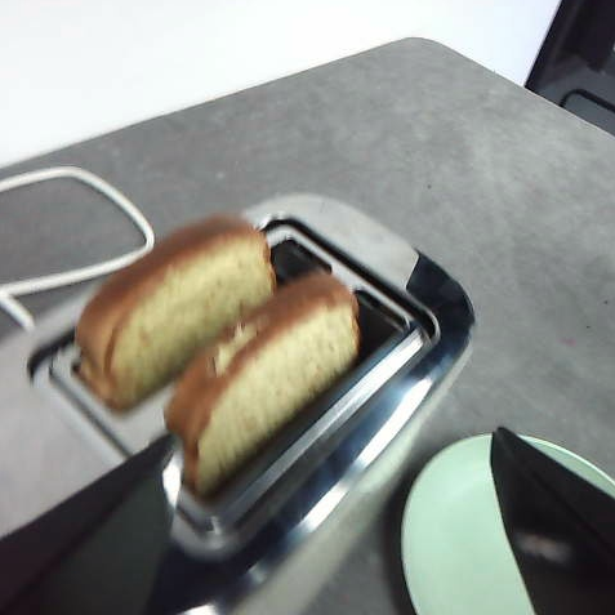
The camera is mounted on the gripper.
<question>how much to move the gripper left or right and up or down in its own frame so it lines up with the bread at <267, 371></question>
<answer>Go 3.0 cm left and 3.7 cm down.</answer>
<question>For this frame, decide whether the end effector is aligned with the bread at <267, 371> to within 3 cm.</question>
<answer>no</answer>
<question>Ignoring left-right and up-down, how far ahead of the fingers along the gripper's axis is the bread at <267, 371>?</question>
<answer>10.7 cm ahead.</answer>
